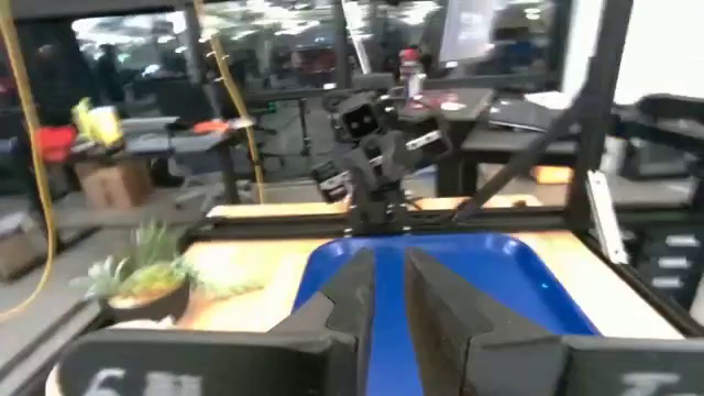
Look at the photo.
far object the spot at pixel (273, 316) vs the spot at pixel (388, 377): the spot at pixel (273, 316)
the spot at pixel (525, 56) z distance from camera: 3.14 m
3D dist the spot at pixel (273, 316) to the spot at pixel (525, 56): 3.43 m
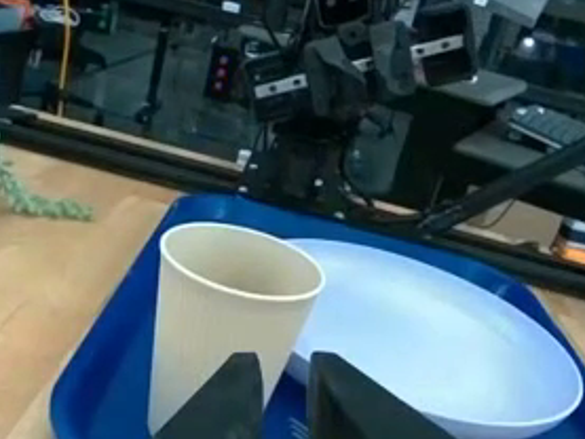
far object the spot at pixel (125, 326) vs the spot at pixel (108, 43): the spot at pixel (108, 43)
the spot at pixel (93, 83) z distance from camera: 3.82 m
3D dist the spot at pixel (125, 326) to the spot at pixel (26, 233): 0.17 m
